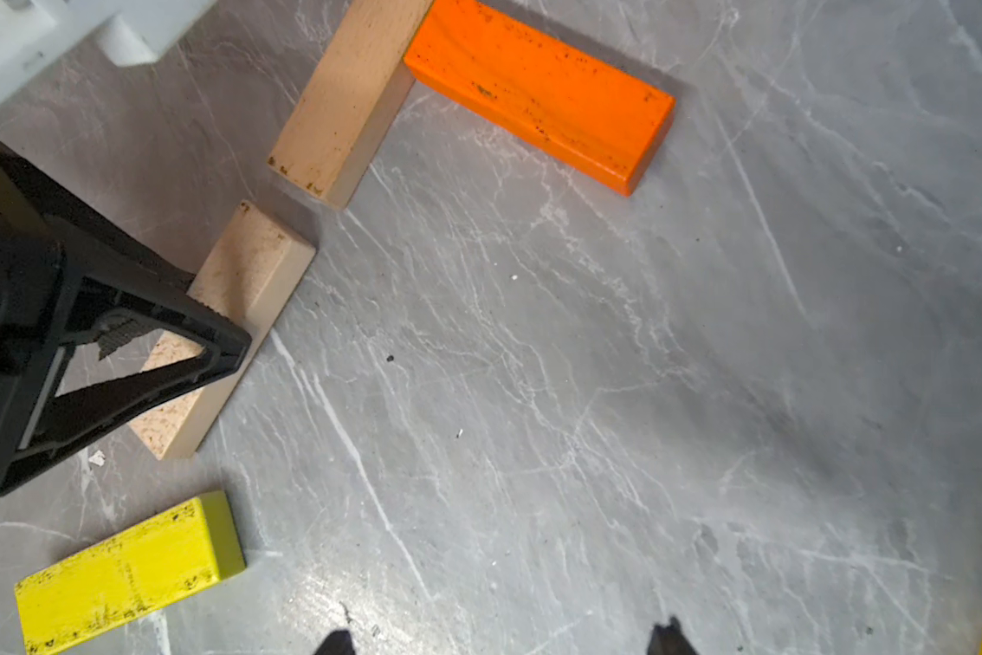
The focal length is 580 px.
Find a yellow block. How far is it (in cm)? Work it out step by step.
Pixel: (131, 574)
Edge pixels: (109, 537), (145, 616)
Span in pixels = sqrt((145 - 109)**2 + (616 - 537)**2) = 87 px
Actual span ~ 3.0 cm
Depth = focal length * actual span / span in pixels = 580 * 3.0 / 87 = 20.0 cm
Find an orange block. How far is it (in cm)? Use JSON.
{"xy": [537, 89], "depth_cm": 19.1}
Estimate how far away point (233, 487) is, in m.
0.221
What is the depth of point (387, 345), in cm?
21.0
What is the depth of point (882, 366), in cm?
16.9
